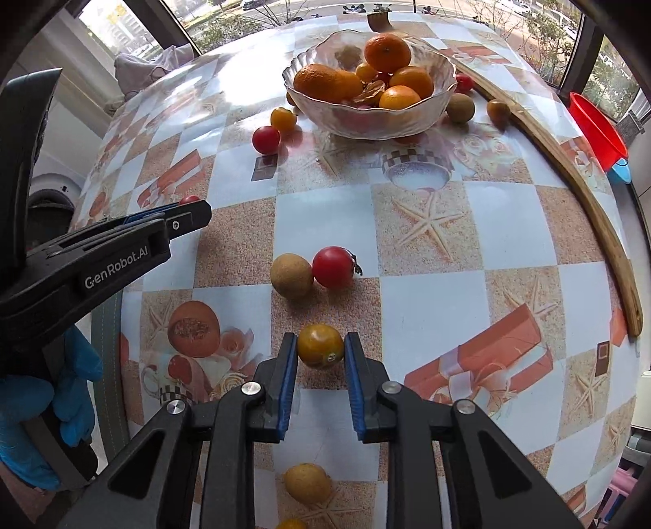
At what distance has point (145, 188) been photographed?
0.721ft

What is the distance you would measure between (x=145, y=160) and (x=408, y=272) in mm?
327

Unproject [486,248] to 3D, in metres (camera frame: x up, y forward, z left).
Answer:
(0.019, 0.129, -0.103)

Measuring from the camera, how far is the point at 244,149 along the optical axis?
0.191 m

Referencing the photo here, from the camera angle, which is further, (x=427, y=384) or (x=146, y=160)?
(x=146, y=160)

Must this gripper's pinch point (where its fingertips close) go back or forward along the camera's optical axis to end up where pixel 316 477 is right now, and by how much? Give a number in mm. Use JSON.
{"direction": "back", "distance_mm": 23}

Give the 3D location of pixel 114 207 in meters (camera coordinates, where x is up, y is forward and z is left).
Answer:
(0.091, 0.233, 0.264)

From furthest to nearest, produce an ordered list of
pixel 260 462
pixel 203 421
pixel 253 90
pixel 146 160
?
1. pixel 146 160
2. pixel 253 90
3. pixel 260 462
4. pixel 203 421

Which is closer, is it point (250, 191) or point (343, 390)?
point (343, 390)

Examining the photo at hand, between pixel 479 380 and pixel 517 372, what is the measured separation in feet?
0.092

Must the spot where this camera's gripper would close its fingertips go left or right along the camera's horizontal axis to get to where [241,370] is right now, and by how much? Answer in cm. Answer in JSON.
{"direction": "left", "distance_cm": 5.1}

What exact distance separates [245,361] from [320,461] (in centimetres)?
7.9

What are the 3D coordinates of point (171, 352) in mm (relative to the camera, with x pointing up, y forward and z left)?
(-57, 163, 115)

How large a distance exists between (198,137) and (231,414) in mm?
266

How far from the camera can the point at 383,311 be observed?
0.447ft

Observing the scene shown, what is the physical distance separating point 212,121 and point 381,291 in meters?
0.246

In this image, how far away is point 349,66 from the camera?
0.171 m

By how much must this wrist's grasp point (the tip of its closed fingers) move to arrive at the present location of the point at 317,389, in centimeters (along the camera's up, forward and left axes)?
(-2.8, 0.5, 0.2)

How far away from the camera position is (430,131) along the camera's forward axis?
0.155 meters

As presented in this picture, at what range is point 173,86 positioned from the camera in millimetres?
286

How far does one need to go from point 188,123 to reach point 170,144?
3.4 centimetres

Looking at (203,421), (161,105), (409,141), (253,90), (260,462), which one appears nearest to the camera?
(203,421)

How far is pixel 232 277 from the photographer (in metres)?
0.163

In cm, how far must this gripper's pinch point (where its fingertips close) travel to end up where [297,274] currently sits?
4.1

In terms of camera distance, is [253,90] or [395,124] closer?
[395,124]

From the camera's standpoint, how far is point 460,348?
12.1 centimetres

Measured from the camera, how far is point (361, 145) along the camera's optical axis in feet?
0.540
